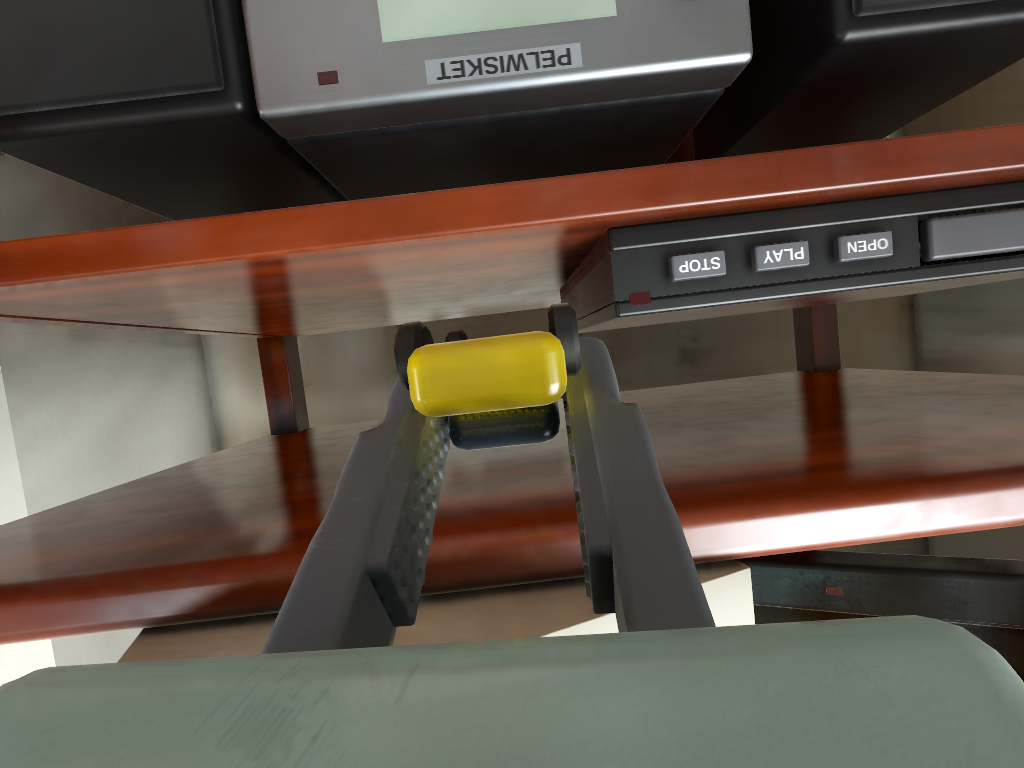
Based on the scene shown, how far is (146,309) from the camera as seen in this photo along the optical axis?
31.2 centimetres

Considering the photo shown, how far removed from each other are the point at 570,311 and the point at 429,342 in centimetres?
2.9

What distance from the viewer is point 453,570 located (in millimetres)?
192

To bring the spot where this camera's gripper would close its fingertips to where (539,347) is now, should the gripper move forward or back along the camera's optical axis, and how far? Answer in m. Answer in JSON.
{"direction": "back", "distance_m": 0.054}

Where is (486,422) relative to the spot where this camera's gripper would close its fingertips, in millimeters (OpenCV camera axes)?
(-4, 20, -35)

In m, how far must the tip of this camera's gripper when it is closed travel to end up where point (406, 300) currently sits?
0.300

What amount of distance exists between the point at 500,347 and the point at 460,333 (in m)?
0.056

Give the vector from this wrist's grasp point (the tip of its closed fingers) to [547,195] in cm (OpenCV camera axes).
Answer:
(1.7, -7.1, 7.8)

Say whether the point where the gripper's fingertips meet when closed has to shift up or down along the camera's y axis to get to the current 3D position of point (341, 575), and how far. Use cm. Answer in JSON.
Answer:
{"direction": "down", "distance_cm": 3.8}

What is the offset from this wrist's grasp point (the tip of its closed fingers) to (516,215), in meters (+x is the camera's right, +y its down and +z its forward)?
(0.003, -0.063, 0.078)

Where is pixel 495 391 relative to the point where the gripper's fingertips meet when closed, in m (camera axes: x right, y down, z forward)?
(-0.002, 0.013, -0.053)

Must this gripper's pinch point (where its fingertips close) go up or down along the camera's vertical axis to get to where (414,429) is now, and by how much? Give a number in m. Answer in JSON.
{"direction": "down", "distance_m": 0.021}

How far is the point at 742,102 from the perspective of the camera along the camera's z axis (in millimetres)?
359

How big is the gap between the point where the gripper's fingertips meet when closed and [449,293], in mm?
280

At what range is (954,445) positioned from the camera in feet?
0.775

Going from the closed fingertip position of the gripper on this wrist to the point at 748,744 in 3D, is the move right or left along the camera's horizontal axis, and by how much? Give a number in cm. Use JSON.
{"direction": "right", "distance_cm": 1.7}

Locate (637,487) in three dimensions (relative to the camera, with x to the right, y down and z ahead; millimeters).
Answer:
(19, 15, 72)

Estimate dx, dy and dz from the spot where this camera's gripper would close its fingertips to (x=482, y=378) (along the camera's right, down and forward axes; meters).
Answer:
(-0.004, 0.011, -0.053)

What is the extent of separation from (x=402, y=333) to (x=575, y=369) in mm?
33

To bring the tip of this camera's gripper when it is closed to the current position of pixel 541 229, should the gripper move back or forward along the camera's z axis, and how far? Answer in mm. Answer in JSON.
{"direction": "forward", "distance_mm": 89}
